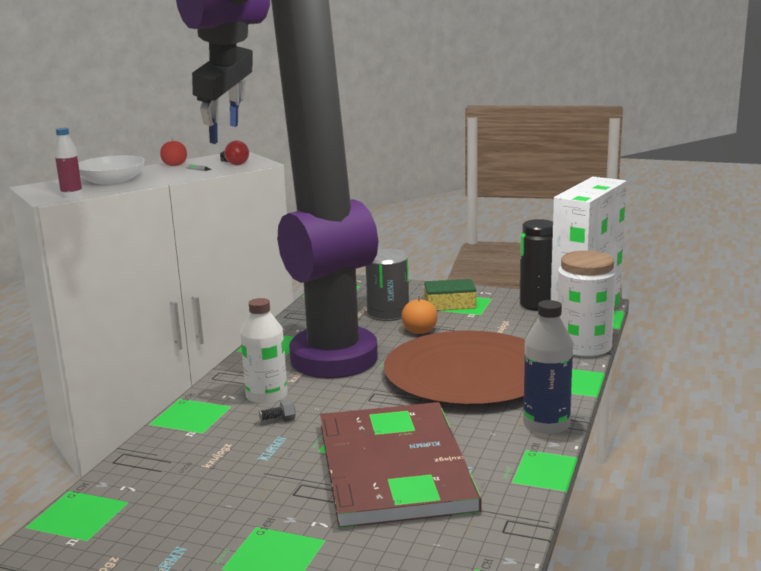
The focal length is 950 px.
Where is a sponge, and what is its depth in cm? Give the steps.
Location: (451, 294)
Edge pixels: (424, 296), (475, 293)
Size in the image = sqrt((475 - 424)^2 + (296 - 293)^2) = 51 px
Real size ≈ 9.1 cm
Depth = focal length * real size / size in the image = 950 * 9.1 / 51 = 169.5 cm
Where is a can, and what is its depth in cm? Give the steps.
Location: (387, 285)
Edge pixels: (387, 249), (387, 320)
Size in the image = 320 - 249 = 71 px
Real size ≈ 12.3 cm
Depth = focal length * real size / size in the image = 950 * 12.3 / 71 = 164.6 cm
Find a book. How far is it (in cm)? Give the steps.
Location: (396, 465)
Edge pixels: (329, 470), (462, 456)
Size in the image = sqrt((462 - 329)^2 + (470 - 456)^2) = 134 px
Real size ≈ 16.6 cm
Depth = focal length * real size / size in the image = 950 * 16.6 / 134 = 117.7 cm
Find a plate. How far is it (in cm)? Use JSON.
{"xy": [460, 366], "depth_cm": 145.6}
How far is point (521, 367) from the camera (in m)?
1.442
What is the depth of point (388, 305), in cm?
163.5
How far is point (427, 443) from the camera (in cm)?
121.0
